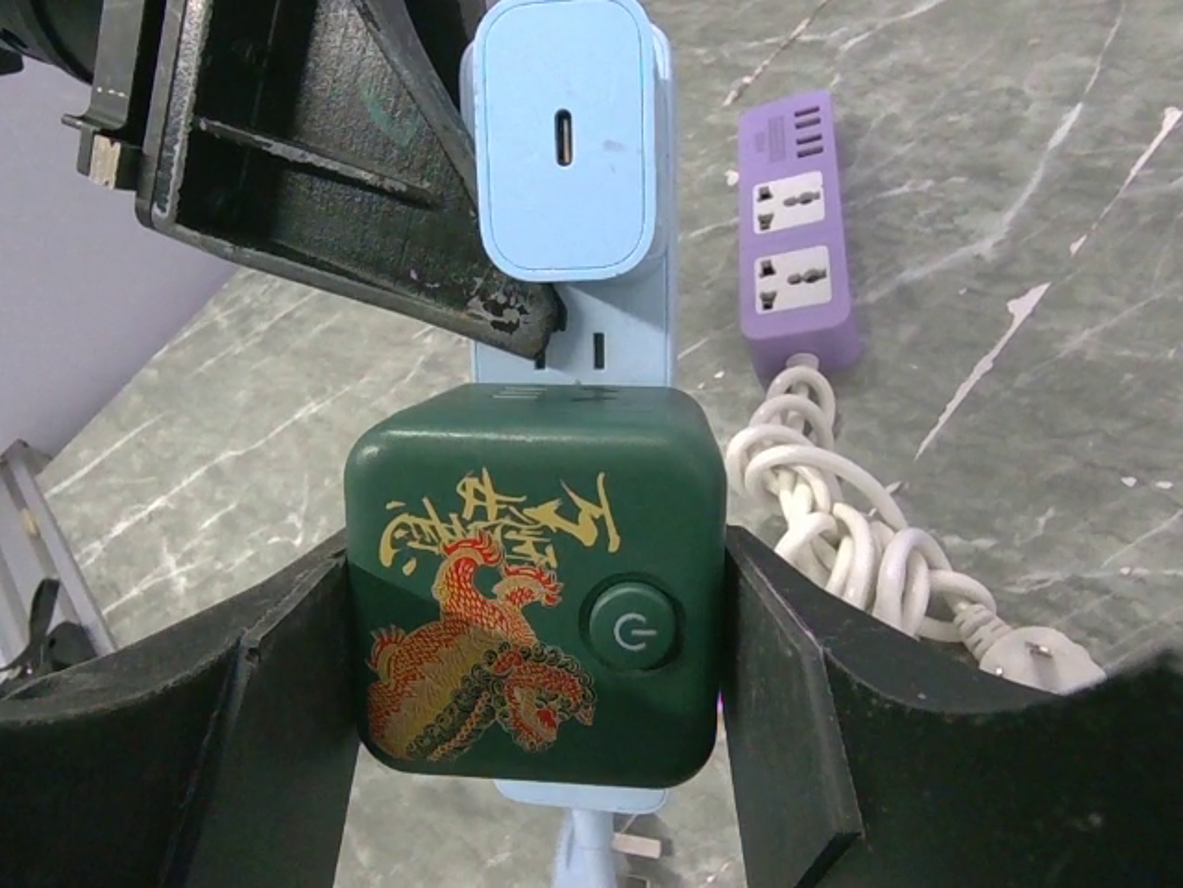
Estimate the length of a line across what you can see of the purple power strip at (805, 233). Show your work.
Actual size ≈ 5.0 cm
Endpoints: (740, 242), (846, 229)
Size in pixels = √((846 - 740)² + (242 - 229)²) = 107 px
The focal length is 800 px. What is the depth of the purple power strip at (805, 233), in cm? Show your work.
Distance = focal length × actual size / size in pixels = 800 × 5.0 / 107 = 37.4 cm
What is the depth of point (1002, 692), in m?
0.070
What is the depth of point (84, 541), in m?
0.528
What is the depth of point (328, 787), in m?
0.114
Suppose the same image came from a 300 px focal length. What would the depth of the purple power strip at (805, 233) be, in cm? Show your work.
Distance = focal length × actual size / size in pixels = 300 × 5.0 / 107 = 14.0 cm
